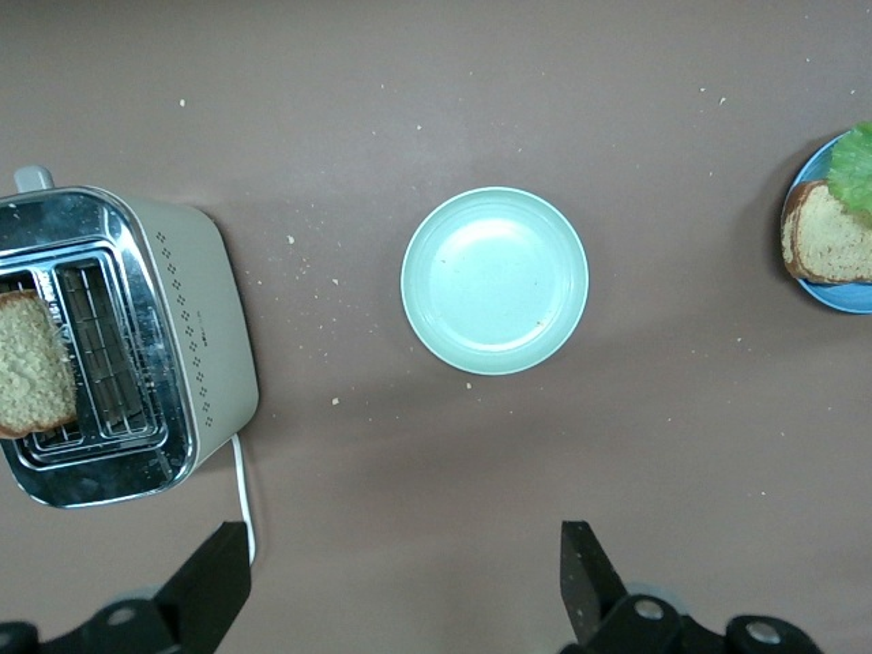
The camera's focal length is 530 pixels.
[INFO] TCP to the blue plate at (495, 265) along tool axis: 41.8 centimetres
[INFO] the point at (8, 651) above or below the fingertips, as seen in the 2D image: Below
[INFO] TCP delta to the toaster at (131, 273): Left 22.3 centimetres, up 8.7 centimetres, forward 23.9 centimetres
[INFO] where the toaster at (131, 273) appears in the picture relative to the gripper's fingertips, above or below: Above
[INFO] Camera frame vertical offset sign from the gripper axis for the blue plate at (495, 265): Up
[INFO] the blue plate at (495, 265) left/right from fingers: Right 6.9 centimetres
